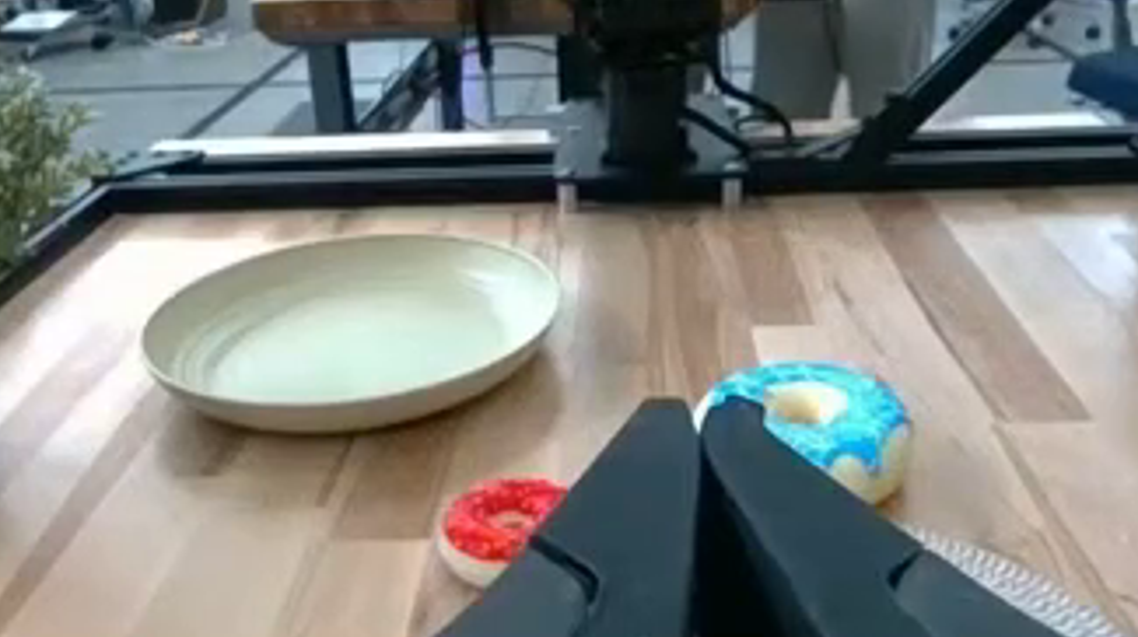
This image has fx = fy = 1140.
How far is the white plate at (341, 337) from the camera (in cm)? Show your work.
Real span ≈ 19.5 cm
Edge pixels: (147, 363), (557, 304)
Span in the image = √((557 − 147)² + (363 − 304)²) = 414 px
Depth = focal length × real span / span in the image = 1140 × 19.5 / 414 = 53.7 cm
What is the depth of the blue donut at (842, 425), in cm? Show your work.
Real span ≈ 7.7 cm
Edge pixels: (733, 375), (904, 455)
Span in the image = √((904 − 733)² + (455 − 375)²) = 189 px
Depth = focal length × real span / span in the image = 1140 × 7.7 / 189 = 46.4 cm
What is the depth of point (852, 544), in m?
0.076
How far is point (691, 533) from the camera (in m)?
0.078
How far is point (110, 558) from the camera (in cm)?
40.0
